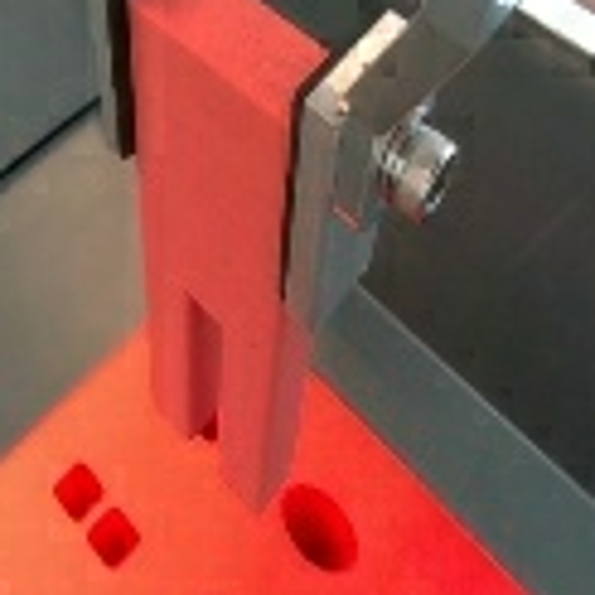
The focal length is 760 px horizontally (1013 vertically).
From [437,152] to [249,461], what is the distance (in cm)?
8.3

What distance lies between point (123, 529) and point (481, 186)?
9.00 inches

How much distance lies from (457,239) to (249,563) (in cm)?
18.7

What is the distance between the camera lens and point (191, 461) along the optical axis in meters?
0.354

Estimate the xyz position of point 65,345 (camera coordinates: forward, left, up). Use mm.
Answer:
(436, 138, -22)

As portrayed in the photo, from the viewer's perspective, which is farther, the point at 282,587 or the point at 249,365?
the point at 282,587

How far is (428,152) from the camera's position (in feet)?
0.364

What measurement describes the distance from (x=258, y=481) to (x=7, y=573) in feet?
0.628

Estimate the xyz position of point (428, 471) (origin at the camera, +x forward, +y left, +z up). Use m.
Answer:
(0.427, -0.071, -0.073)

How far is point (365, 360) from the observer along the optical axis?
459 mm

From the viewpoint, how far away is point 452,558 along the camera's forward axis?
34.8cm

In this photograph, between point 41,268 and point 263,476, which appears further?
point 41,268

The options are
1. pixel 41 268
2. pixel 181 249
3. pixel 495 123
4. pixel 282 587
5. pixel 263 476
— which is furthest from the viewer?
pixel 41 268

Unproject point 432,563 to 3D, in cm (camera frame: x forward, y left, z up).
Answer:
(34.5, -6.0, -9.0)

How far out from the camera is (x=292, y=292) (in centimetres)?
13.3

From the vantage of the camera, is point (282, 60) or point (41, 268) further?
point (41, 268)

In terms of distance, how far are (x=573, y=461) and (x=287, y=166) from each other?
35.7 cm

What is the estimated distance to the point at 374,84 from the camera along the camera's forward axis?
4.35 inches

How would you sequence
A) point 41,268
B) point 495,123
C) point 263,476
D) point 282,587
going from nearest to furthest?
1. point 263,476
2. point 282,587
3. point 495,123
4. point 41,268

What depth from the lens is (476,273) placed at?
1.425ft

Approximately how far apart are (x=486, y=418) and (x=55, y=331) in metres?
0.255

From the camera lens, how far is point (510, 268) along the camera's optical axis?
421 millimetres

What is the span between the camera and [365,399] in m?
0.446
